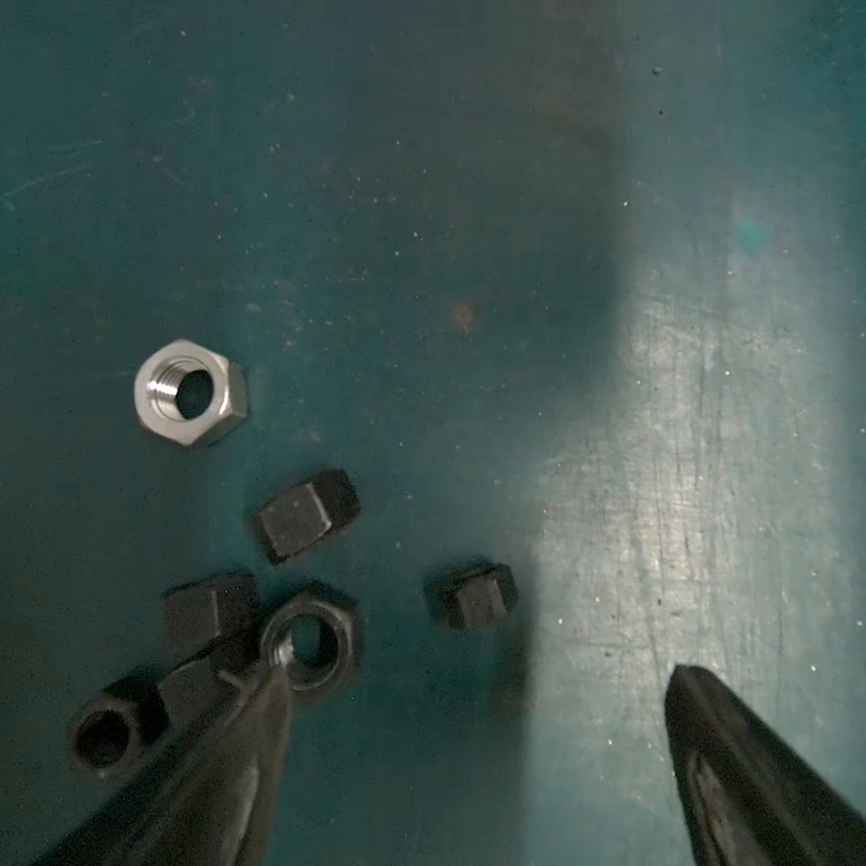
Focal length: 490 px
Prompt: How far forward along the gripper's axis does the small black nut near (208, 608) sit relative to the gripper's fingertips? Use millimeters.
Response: 19

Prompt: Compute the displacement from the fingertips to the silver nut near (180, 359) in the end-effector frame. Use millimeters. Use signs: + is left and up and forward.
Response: (76, 45, 55)

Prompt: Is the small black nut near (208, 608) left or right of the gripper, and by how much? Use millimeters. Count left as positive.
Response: 62

